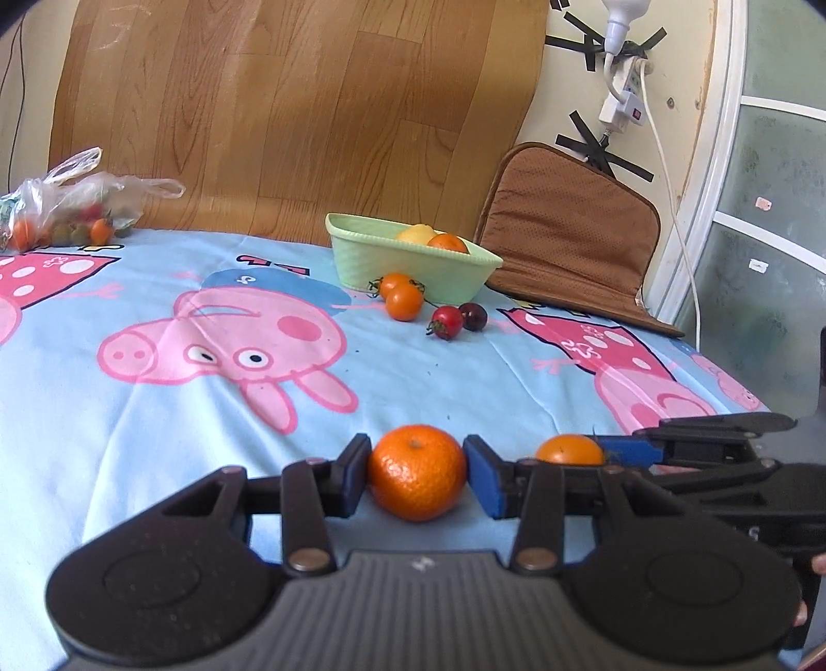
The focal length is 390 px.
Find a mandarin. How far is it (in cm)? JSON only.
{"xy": [417, 479], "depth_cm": 13.0}
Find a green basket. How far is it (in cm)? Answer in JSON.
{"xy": [413, 264], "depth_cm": 33.3}
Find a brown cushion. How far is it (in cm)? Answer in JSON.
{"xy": [568, 233], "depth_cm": 58.8}
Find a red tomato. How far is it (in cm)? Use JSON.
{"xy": [447, 322], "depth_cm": 28.5}
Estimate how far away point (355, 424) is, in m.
0.18
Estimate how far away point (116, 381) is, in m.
0.15
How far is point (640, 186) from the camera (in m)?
0.59
